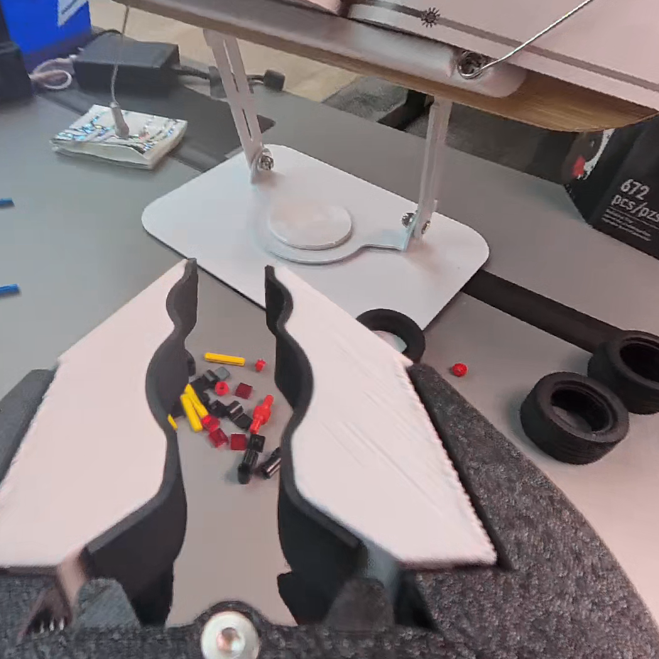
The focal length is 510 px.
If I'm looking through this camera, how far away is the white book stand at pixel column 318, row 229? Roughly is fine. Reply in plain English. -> The camera is 37 centimetres from the white book stand at pixel column 318, row 229.
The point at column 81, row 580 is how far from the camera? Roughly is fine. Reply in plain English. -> Looks like 6 centimetres.
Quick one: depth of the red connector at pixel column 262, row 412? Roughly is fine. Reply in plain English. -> The depth is 27 centimetres.
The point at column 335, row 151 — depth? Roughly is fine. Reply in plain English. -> Approximately 47 centimetres.
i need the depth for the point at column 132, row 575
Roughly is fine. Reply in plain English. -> Maybe 7 centimetres.
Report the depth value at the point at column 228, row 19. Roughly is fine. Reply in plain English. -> Roughly 24 centimetres from the viewpoint.
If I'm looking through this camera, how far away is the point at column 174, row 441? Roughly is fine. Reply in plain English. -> The depth is 8 centimetres.
